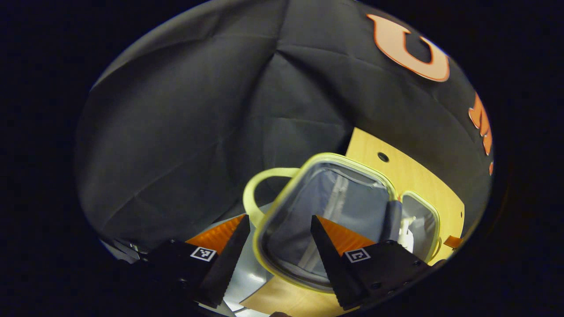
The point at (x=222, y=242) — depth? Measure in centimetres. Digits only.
9.1
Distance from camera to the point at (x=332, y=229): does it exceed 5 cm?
Yes
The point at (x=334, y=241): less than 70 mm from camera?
No
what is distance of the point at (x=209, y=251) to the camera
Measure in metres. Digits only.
0.070
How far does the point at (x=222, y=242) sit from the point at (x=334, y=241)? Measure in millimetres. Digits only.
93
